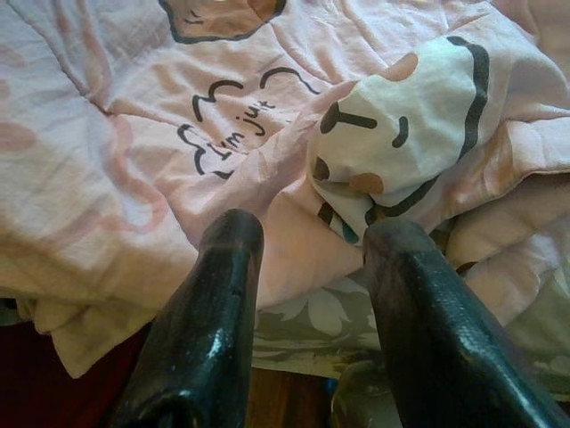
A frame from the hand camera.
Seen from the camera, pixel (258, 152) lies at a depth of 25 cm.
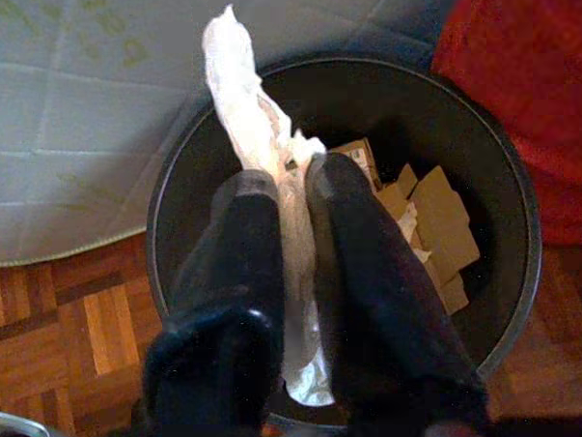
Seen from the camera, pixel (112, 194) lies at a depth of 43 cm.
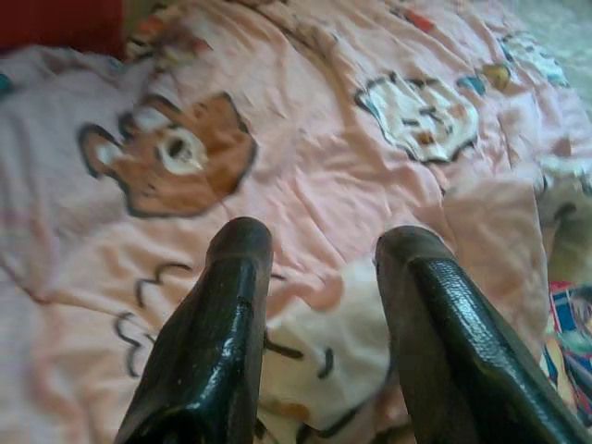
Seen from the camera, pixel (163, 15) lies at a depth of 71 cm.
